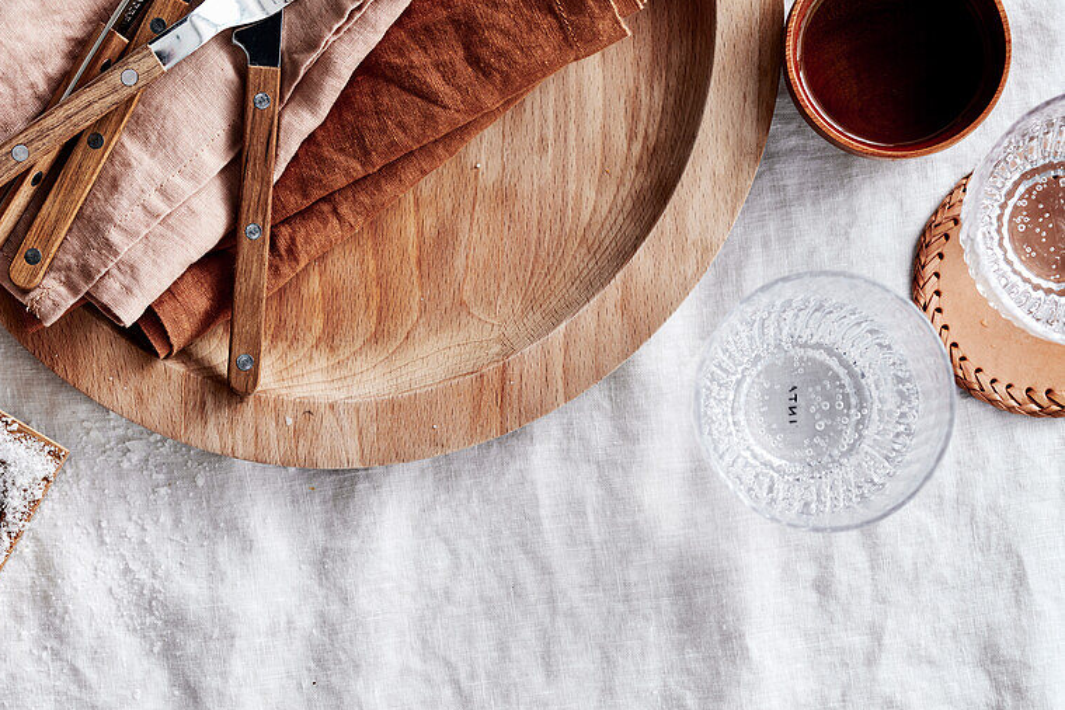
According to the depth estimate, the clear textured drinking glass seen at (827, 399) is 61.7 centimeters from the camera.
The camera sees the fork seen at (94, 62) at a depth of 55.9 centimeters.
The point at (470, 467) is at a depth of 63.7 centimeters.
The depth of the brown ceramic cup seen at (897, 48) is 59.7 centimeters.
